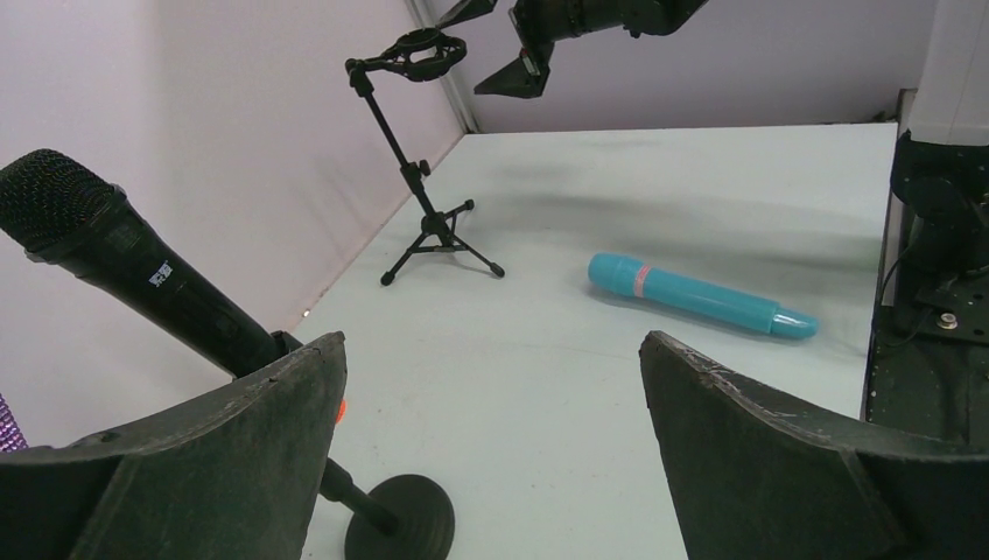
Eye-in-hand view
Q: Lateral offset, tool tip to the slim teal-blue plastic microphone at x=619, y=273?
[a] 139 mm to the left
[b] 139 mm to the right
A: [b]
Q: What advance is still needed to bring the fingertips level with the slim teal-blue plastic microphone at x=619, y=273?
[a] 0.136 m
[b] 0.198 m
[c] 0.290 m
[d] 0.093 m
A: [c]
